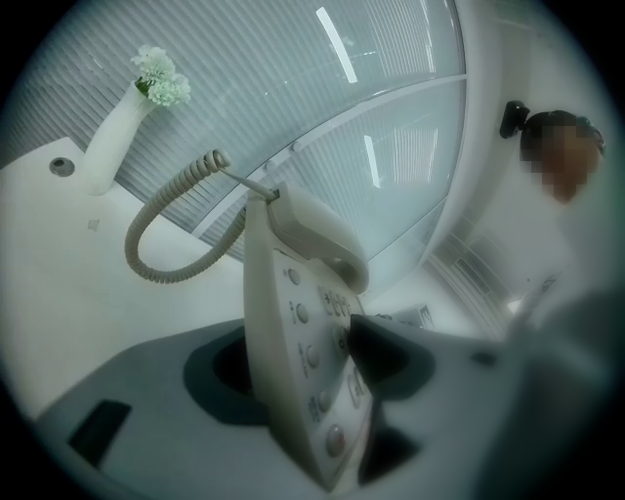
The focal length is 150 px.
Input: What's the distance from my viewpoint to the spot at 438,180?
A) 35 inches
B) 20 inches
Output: A
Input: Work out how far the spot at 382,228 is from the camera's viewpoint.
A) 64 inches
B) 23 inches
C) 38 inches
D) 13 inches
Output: C
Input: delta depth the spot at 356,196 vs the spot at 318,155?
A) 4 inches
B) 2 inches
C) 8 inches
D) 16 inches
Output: C
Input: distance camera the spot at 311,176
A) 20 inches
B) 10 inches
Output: A
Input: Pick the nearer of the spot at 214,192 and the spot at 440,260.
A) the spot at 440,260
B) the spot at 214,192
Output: B
